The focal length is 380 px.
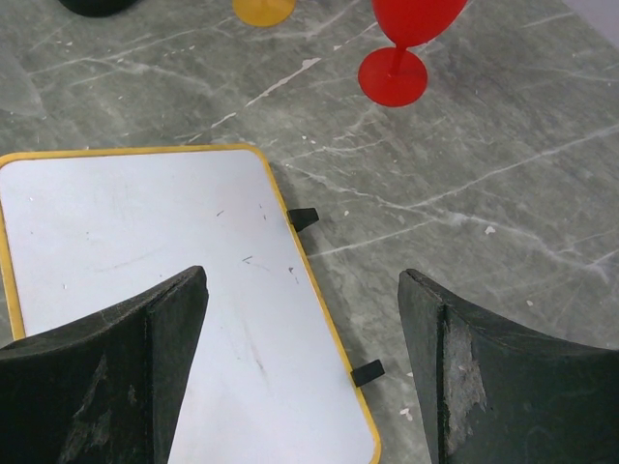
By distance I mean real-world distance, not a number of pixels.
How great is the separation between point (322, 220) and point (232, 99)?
6.67 inches

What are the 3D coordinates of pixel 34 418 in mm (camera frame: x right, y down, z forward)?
(-43, 29, 58)

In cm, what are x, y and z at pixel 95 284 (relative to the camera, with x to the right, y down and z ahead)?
(-14.6, 3.7, 24.9)

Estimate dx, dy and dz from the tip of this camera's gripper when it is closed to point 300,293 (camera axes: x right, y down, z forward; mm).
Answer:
(-11, 38, 175)

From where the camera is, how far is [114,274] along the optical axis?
0.257 meters

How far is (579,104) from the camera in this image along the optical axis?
40.2 centimetres

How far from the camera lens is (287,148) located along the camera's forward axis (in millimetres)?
397

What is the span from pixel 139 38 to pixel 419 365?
475 mm

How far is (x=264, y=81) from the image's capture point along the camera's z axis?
41.8 cm

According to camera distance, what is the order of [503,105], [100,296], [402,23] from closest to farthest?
[100,296], [402,23], [503,105]

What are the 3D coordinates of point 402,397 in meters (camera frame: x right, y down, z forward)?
(0.076, 0.149, 0.335)

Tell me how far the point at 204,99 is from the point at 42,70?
195 millimetres

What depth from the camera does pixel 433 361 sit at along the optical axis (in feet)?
0.355

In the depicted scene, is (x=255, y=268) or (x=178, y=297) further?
(x=255, y=268)

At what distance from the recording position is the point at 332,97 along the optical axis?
41.1cm

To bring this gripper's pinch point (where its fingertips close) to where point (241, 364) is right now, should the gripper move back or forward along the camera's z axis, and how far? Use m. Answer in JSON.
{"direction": "forward", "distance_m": 0.125}

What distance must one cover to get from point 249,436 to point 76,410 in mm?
221

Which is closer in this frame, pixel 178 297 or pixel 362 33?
pixel 178 297

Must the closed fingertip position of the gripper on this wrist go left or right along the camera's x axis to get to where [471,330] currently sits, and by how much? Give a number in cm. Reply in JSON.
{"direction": "right", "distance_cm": 3.8}

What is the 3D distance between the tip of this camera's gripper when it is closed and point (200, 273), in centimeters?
4.1

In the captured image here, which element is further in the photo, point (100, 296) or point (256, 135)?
point (256, 135)

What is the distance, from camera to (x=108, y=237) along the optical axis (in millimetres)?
266

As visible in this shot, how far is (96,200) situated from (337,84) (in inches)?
10.57

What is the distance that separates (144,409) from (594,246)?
0.415 m

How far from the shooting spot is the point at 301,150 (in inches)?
15.60

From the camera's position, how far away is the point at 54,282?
0.781 ft

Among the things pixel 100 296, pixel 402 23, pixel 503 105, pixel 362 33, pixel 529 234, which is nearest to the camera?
pixel 100 296
